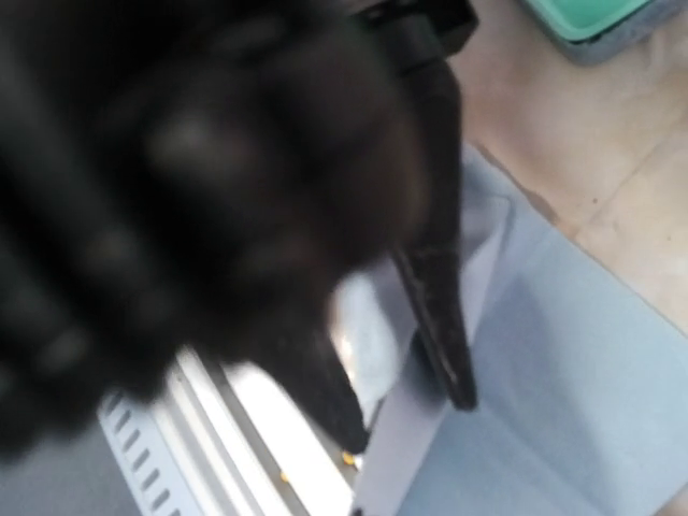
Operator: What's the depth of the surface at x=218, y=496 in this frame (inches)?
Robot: roughly 8.5 inches
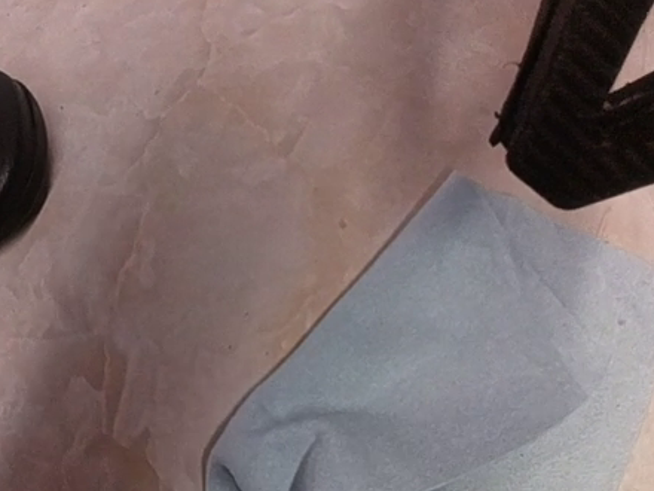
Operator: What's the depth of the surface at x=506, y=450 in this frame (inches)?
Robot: roughly 4.3 inches
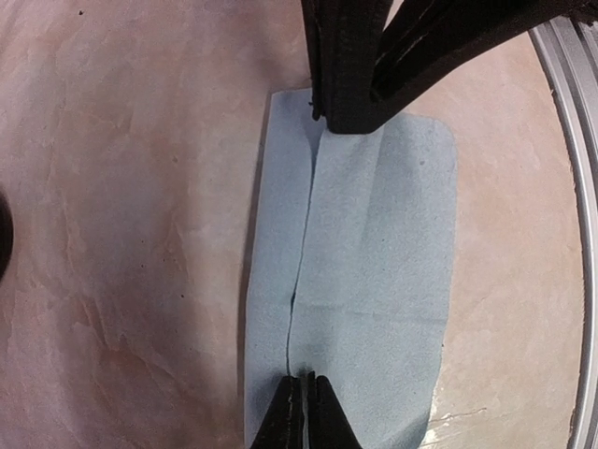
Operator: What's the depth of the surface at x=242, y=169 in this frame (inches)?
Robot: roughly 4.6 inches
